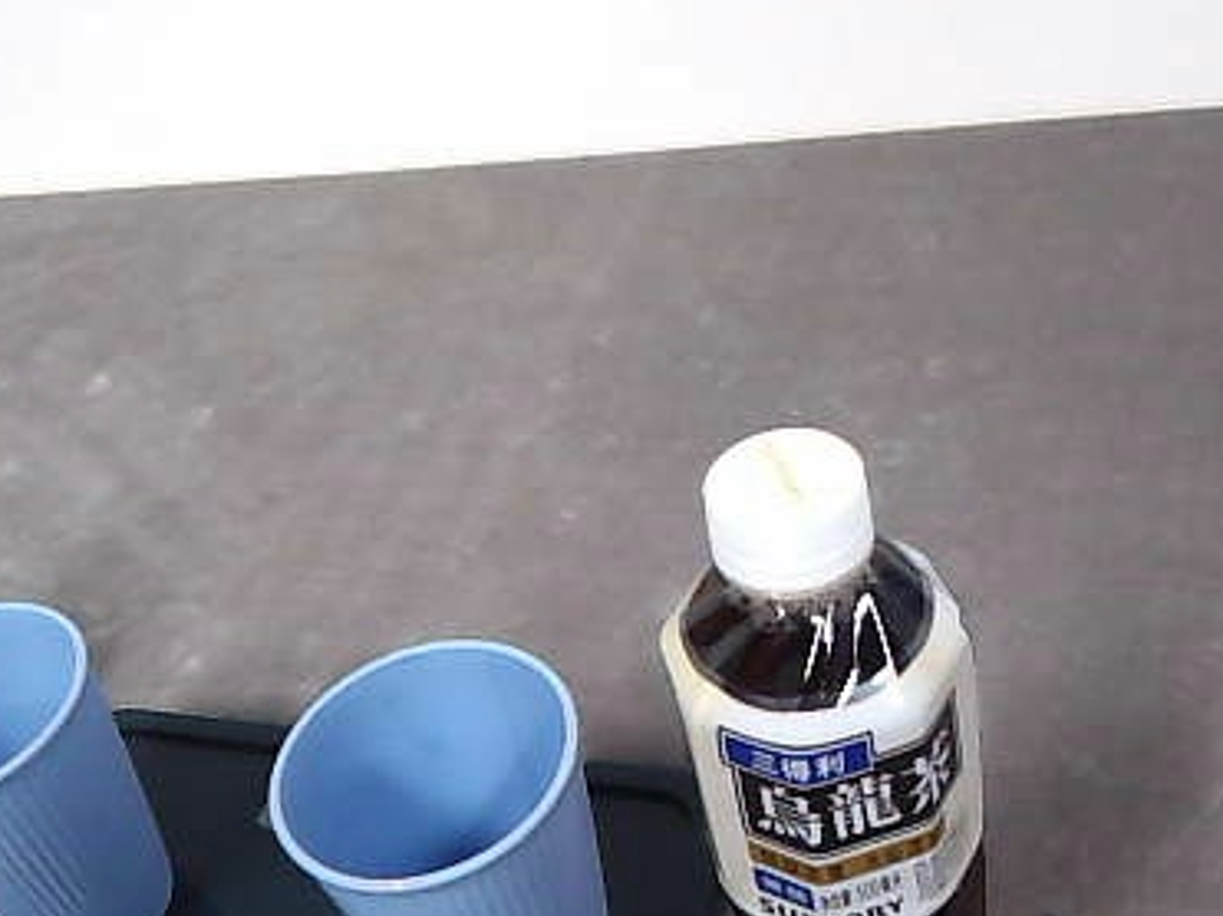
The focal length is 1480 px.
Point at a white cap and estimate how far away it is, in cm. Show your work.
Pixel: (786, 495)
Edge pixels: (776, 429), (799, 593)
Size in pixels = sqrt((799 - 776)^2 + (593 - 429)^2) = 166 px
Real size ≈ 3.2 cm
Distance = focal length * real size / size in pixels = 1480 * 3.2 / 166 = 28.5 cm
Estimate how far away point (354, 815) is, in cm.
41.7
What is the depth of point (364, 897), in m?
0.362
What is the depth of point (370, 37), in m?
0.795
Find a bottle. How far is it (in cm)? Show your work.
Pixel: (815, 650)
Edge pixels: (708, 818), (977, 752)
Size in pixels = sqrt((977 - 708)^2 + (818 - 752)^2) = 277 px
Real size ≈ 5.7 cm
Distance = focal length * real size / size in pixels = 1480 * 5.7 / 277 = 30.5 cm
